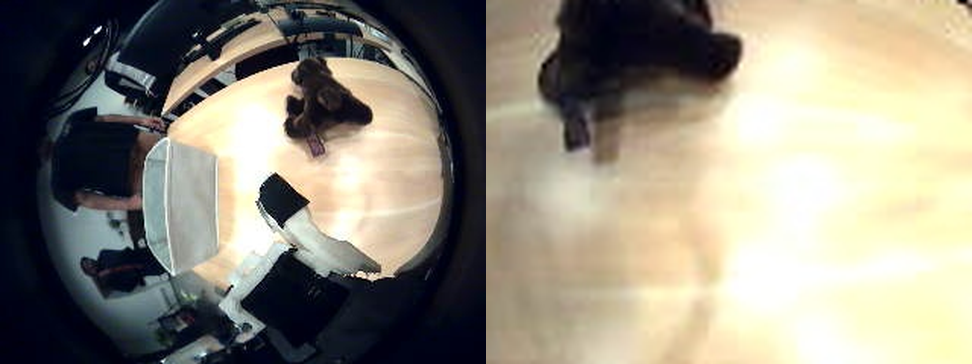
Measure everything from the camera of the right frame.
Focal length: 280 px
| larger camera distance the round light wooden table at (x=747, y=262) or point (x=944, y=16) | point (x=944, y=16) |
| larger camera distance point (x=706, y=72) or point (x=632, y=120) | point (x=632, y=120) |
| point (x=918, y=169) z distance from camera (metres) | 0.265 |
| point (x=955, y=106) depth (metres) | 0.282 |
